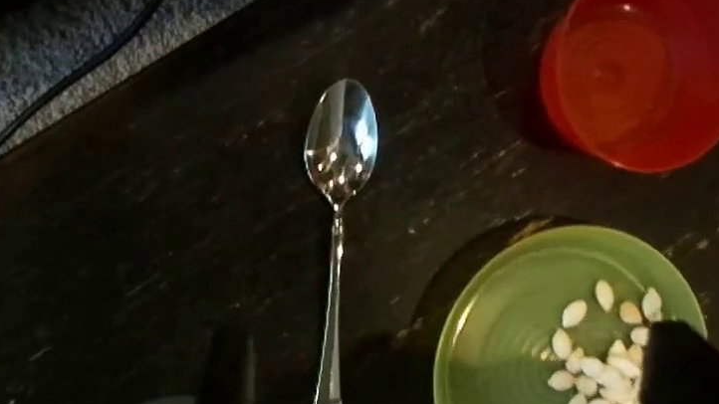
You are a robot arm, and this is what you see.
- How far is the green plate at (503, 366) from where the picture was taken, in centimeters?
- Around 46.3 cm.
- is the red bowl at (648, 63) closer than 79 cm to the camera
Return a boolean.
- true
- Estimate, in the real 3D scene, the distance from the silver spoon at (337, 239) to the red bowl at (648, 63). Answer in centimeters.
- About 21.8 cm apart.
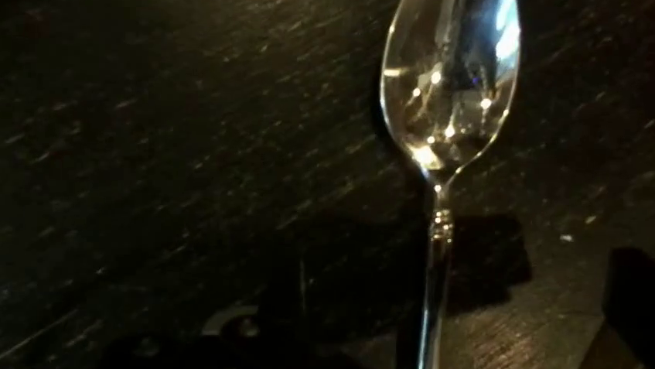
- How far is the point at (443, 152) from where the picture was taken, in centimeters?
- Around 17.1 cm.
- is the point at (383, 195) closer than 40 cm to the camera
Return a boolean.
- true
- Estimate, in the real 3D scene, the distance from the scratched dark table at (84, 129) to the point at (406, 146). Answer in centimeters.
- About 9.3 cm apart.
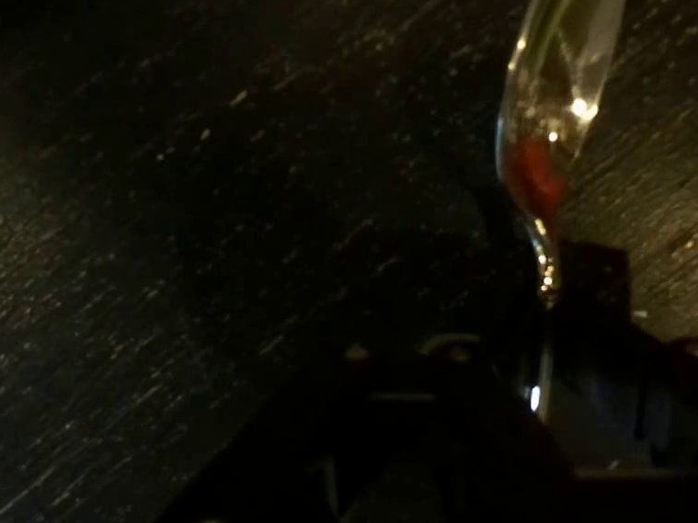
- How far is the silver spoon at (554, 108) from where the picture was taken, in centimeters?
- Around 15.4 cm.
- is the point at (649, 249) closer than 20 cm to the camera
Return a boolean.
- true
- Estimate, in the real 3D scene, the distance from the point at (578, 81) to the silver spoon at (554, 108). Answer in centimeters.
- About 0.8 cm apart.
